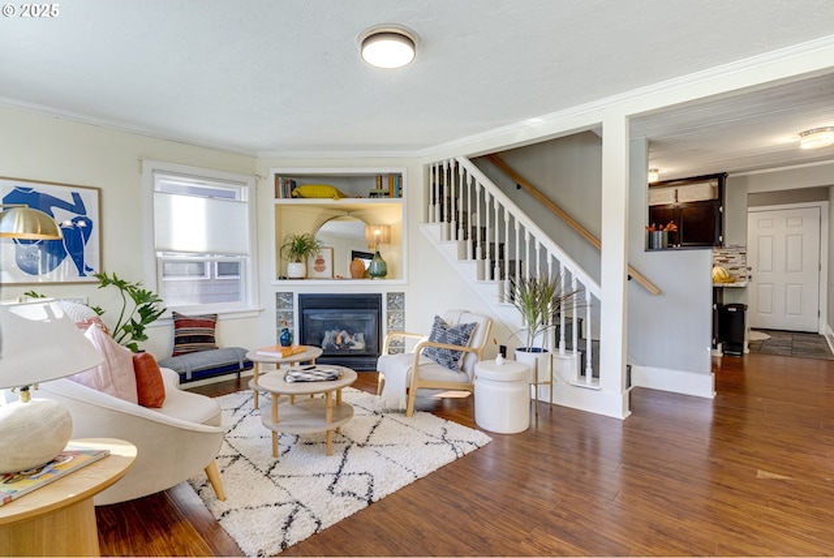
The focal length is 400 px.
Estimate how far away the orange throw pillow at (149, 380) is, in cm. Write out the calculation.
Edge pixels: (145, 352), (153, 409)
True size ≈ 31.9 cm
Size in pixels = sqrt((153 - 145)^2 + (409 - 352)^2) = 58 px
Depth = focal length * true size / size in pixels = 400 * 31.9 / 58 = 220.0 cm
